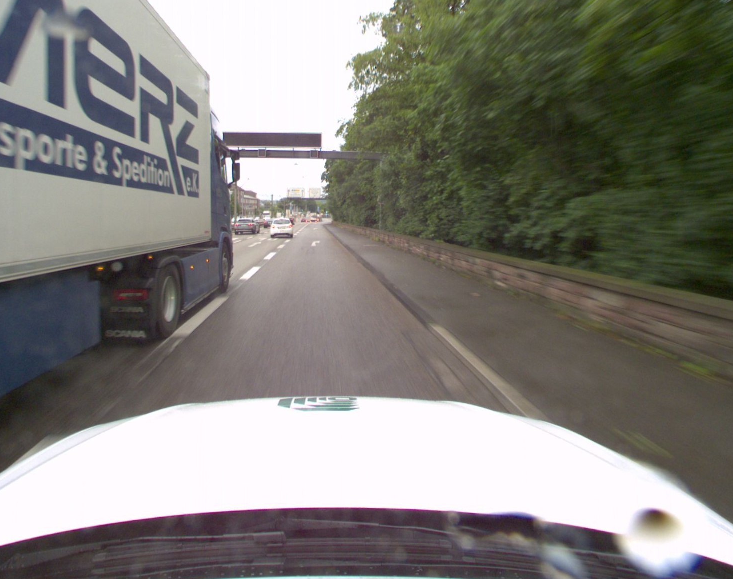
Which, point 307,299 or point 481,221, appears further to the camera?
point 481,221

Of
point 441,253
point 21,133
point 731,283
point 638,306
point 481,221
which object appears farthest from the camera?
point 441,253

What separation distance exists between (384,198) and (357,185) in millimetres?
15995

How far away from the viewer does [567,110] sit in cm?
804

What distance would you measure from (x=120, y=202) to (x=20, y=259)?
164 cm

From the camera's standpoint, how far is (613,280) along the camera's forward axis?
21.6ft

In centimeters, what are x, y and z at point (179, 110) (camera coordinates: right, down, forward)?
(-256, -239, 612)

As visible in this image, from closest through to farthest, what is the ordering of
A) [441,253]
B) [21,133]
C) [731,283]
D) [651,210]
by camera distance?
[21,133]
[731,283]
[651,210]
[441,253]

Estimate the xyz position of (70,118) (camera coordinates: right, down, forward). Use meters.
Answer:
(-2.35, -1.32, 3.46)

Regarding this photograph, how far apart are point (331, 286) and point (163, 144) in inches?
222

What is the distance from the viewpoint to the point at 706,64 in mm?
5771

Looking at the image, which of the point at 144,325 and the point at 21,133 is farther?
the point at 144,325

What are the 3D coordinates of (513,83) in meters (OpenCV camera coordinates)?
(2.14, -3.00, 7.07)

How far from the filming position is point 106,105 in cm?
400

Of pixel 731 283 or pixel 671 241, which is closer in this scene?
pixel 731 283

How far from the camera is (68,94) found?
3.36m

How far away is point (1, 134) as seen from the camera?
8.71 feet

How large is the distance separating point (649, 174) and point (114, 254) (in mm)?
6539

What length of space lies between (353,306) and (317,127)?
24083 millimetres

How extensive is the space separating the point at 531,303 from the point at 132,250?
6125 millimetres

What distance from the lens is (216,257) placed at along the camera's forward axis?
912cm

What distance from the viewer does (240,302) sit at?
8665mm

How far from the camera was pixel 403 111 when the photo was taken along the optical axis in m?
17.7
